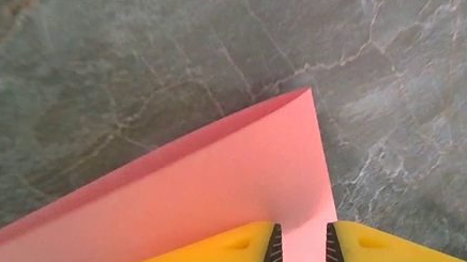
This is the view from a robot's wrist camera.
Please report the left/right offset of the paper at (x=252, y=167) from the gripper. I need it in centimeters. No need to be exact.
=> 1 centimeter left
